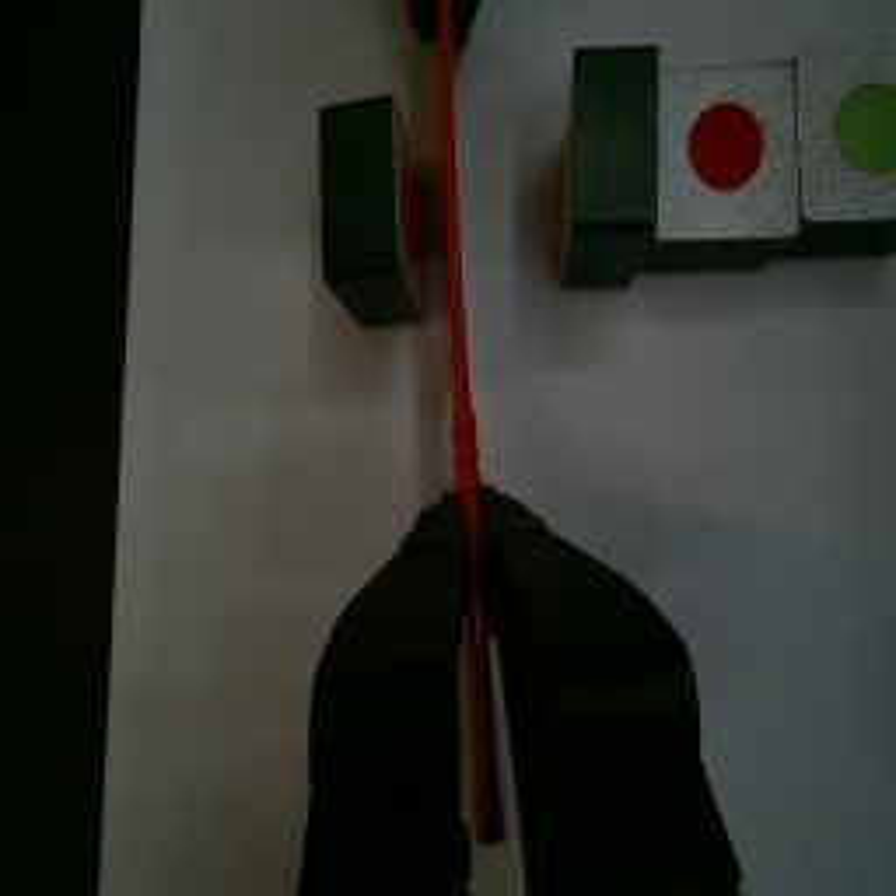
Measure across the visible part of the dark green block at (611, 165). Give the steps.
Actual size ≈ 1.9 cm
Edge pixels: (564, 164), (655, 167)
Size in pixels = √((655 - 564)² + (167 - 164)²) = 91 px
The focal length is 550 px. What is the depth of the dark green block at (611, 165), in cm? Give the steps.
Depth = focal length × actual size / size in pixels = 550 × 1.9 / 91 = 11.5 cm
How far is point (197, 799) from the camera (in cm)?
15.2
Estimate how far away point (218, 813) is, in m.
0.151
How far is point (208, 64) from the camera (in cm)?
16.8
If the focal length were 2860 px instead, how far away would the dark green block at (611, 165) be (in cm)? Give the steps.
Depth = focal length × actual size / size in pixels = 2860 × 1.9 / 91 = 59.7 cm
